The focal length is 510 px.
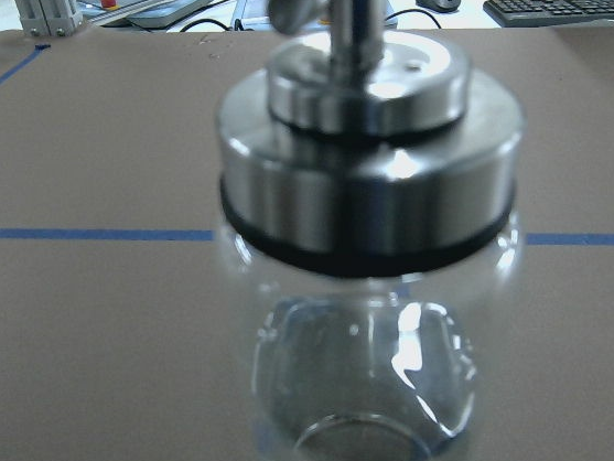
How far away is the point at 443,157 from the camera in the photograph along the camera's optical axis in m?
0.081

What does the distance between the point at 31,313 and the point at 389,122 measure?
0.264 m

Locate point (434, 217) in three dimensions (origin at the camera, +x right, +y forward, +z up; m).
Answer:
(0.021, 0.085, 0.002)

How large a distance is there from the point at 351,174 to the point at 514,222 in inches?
10.98

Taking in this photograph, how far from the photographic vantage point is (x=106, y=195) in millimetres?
364

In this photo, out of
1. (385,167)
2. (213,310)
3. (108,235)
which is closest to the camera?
(385,167)

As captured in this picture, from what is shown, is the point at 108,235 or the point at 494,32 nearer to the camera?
the point at 108,235

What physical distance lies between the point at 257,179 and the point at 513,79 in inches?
19.34

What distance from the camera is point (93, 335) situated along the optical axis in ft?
0.864

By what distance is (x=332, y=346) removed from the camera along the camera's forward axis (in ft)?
0.614

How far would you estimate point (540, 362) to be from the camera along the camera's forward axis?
0.239m

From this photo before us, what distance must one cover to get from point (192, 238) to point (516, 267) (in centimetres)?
19.5

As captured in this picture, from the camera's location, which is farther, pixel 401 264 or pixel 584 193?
pixel 584 193

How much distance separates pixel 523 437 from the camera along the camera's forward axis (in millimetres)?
211

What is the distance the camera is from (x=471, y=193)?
10.0 cm

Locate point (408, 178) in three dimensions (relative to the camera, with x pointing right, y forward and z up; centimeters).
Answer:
(1.5, 7.7, 0.8)

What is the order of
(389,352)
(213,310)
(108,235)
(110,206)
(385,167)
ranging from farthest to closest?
(110,206) > (108,235) > (213,310) > (389,352) > (385,167)

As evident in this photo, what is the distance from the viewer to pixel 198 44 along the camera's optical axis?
611mm

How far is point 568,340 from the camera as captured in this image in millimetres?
248

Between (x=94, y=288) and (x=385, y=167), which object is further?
(x=94, y=288)

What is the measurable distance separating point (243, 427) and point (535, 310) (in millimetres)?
158

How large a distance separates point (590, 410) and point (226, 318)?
17.5 cm

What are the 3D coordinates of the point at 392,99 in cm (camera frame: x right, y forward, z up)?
(1.2, 7.3, 1.9)
